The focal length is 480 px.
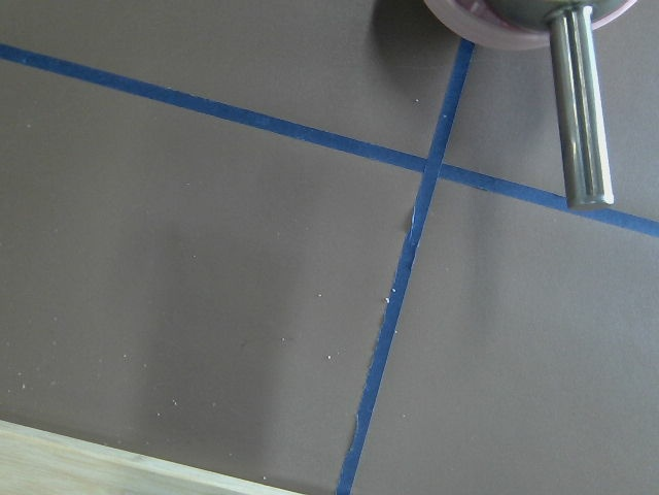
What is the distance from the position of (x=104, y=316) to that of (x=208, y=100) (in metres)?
0.17

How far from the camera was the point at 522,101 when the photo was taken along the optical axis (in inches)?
12.87

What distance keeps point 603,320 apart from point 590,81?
0.604 feet

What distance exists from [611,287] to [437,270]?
122 millimetres

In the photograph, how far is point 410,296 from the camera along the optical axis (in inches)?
12.97

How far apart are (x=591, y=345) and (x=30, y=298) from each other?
39.1 centimetres

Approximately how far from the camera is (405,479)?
1.090 feet

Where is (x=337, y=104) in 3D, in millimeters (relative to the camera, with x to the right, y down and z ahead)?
(4, -97, 326)

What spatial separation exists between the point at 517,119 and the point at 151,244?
26.6 centimetres

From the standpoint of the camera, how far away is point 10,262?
0.33m

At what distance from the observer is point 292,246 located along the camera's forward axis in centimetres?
32.8

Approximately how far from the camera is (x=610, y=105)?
32.7cm

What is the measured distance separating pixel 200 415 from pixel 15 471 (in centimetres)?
12.5

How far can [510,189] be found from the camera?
328 mm

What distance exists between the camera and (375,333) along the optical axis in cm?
33.0

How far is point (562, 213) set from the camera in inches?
12.95

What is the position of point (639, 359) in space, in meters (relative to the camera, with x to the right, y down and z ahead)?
(0.216, 0.079, 0.332)

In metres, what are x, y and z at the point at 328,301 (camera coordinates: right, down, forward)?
(-0.001, 0.038, 0.329)
